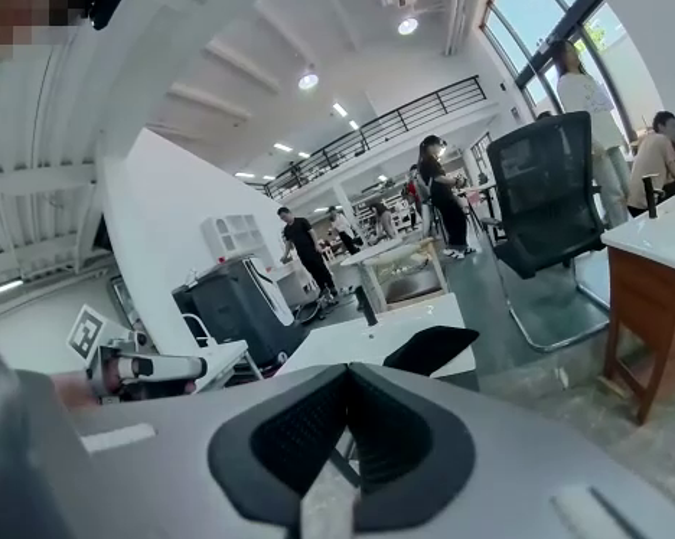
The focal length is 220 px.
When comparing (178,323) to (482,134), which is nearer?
(178,323)

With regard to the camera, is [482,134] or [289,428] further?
[482,134]

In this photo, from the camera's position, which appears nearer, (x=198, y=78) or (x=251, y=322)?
(x=251, y=322)

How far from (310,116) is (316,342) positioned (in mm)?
6428

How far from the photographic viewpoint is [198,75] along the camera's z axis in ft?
11.09

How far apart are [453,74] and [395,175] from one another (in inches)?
134.55

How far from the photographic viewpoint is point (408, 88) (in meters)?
4.76

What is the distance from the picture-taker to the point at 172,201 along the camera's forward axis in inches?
102.55

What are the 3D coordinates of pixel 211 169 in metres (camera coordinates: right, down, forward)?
(-2.318, -1.794, 3.461)

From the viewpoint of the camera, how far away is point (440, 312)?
76.0 cm

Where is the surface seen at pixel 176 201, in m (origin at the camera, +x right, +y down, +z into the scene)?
(-2.323, -0.953, 2.673)

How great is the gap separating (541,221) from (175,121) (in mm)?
6205

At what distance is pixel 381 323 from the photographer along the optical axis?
902 mm

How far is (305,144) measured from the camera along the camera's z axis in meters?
6.10

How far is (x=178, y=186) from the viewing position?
2.76m

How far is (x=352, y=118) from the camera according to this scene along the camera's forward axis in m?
5.45

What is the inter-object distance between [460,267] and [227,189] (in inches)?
159.68

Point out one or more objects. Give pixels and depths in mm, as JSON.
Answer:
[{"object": "bag", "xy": [430, 348], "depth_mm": 569}]
